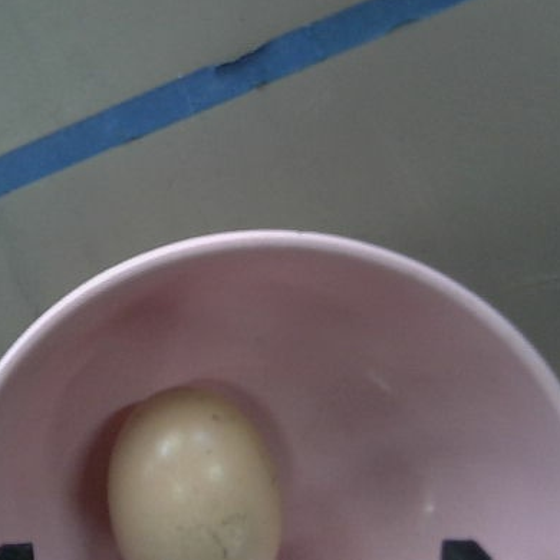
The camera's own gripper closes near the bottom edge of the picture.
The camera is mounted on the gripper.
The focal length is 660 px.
Is the gripper lined up with the pink bowl located at column 408, row 402 to within 0.029m? no
Operator here: in the gripper camera, should I jog up or down to aim at the egg located at column 193, row 503? up
Sideways move to line up with the egg located at column 193, row 503, please. [metres] 0.01m left
Distance of the pink bowl located at column 408, row 402 from the lens in metres? 0.16m
